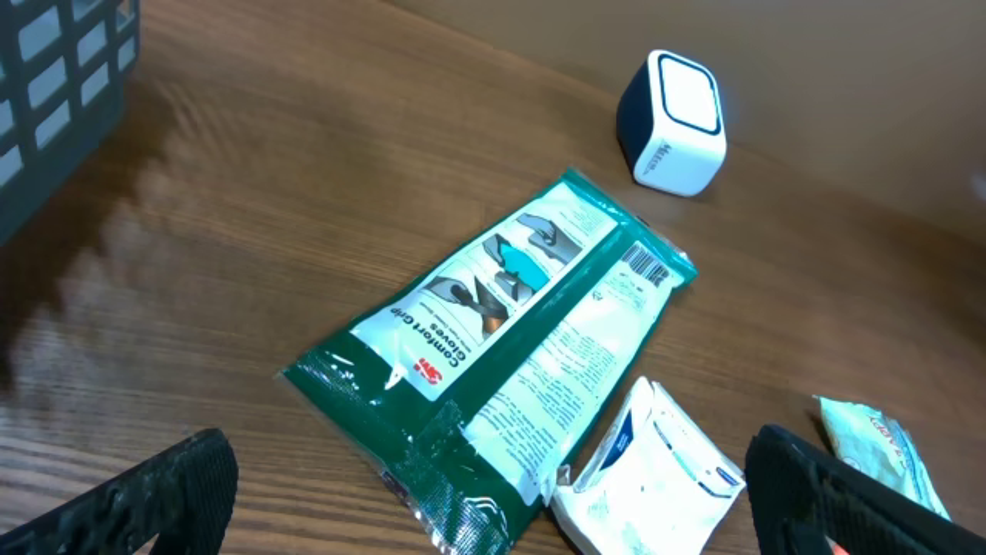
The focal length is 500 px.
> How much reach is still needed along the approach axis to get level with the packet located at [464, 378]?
15.0 centimetres
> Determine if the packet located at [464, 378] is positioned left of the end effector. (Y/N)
Y
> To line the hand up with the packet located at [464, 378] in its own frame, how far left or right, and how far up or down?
left by 1.5 centimetres, then down by 9.6 centimetres
